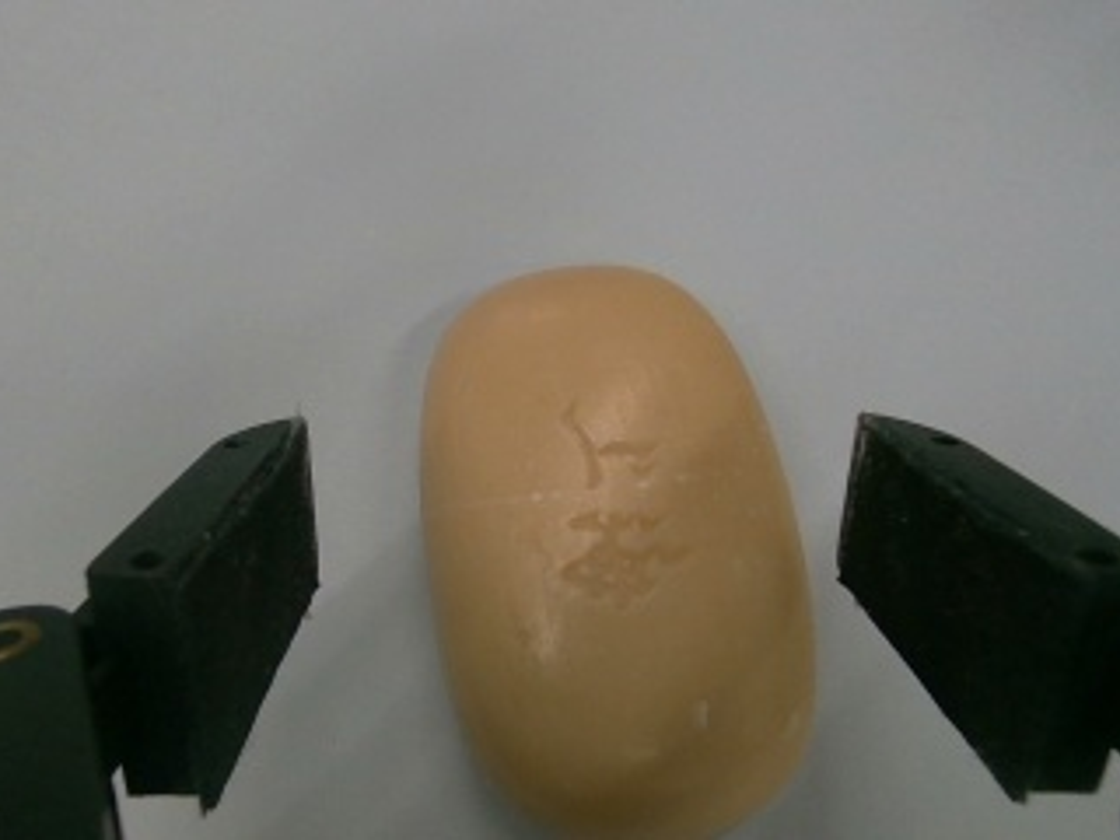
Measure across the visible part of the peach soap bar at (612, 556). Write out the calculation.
Physical size ≈ 5.5 cm
Edge pixels: (430, 584), (797, 529)
Size in the image = √((797 − 430)² + (584 − 529)²) = 371 px
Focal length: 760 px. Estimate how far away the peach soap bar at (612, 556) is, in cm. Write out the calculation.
Distance from the camera = focal length × physical size / size in the image = 760 × 5.5 / 371 = 11.3 cm
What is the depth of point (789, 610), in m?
0.11
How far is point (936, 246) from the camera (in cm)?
15.2
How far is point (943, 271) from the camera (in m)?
0.15
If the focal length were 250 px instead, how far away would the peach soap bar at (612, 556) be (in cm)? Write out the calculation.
Distance from the camera = focal length × physical size / size in the image = 250 × 5.5 / 371 = 3.7 cm
